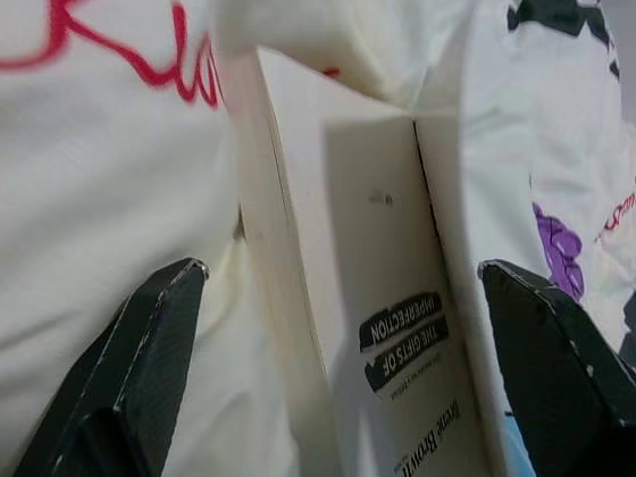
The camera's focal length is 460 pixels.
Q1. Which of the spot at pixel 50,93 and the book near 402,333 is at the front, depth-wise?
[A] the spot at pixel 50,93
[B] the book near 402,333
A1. A

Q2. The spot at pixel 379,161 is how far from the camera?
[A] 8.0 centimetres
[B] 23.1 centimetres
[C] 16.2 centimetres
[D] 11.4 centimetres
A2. C

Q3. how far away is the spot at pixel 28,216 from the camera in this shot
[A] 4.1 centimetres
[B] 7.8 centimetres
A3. B

